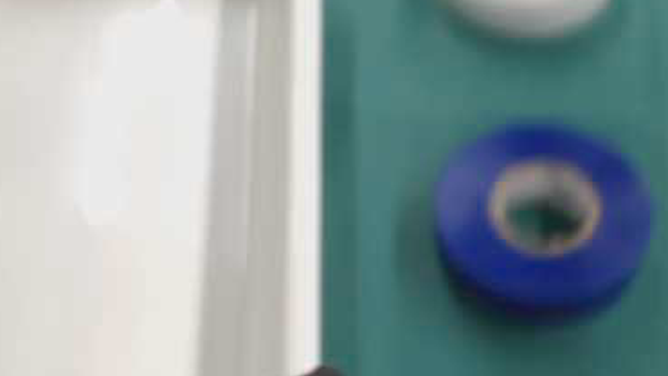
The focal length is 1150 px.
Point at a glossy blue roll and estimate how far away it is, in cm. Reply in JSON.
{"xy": [580, 281], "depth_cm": 37.7}
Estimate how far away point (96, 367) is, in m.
0.363
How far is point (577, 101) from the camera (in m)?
0.438
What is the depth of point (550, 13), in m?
0.445
